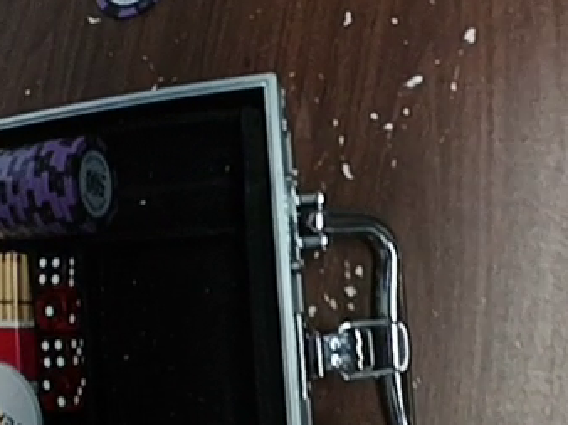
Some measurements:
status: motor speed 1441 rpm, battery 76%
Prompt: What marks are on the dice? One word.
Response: Dots

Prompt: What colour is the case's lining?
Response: The case's lining is black.

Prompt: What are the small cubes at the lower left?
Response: red dice

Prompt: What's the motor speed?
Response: 1441 rpm

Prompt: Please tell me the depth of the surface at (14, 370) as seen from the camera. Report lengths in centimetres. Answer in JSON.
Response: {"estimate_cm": 21.0}

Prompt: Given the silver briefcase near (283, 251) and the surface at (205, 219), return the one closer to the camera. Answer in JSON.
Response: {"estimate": "silver briefcase near (283, 251)"}

